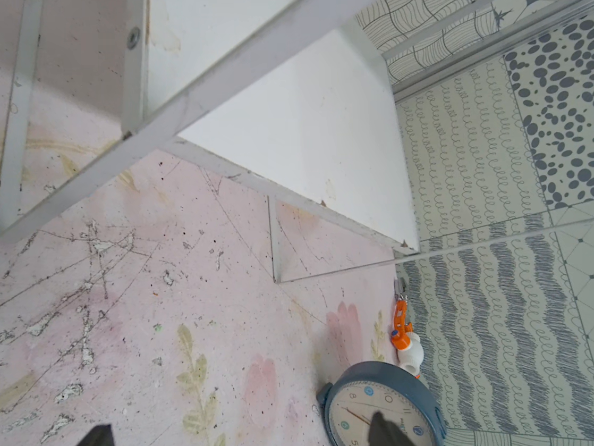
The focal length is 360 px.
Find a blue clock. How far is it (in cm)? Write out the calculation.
Position in the image: (373, 388)
Opposite edges: (326, 432), (437, 404)
Apparent size = √((437 - 326)² + (432 - 404)²) = 114 px
True size ≈ 12.9 cm
Depth = focal length · true size / apparent size = 360 · 12.9 / 114 = 40.7 cm
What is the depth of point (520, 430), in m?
0.63
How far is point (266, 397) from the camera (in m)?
0.37
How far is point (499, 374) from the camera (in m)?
0.66
